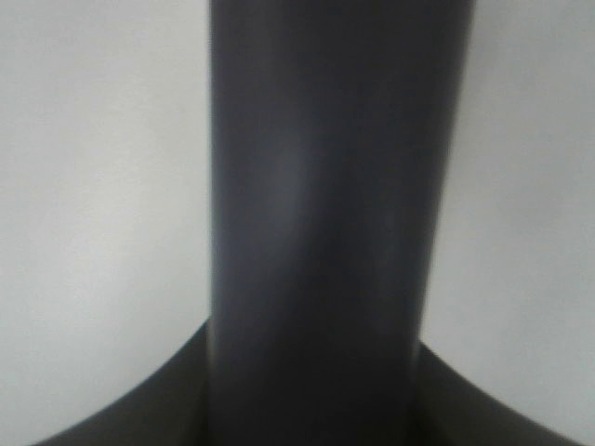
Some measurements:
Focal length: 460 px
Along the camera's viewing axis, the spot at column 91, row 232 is 9.1 inches out.
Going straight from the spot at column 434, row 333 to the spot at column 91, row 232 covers 7.5 inches.
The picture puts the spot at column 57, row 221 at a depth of 9.0 inches.
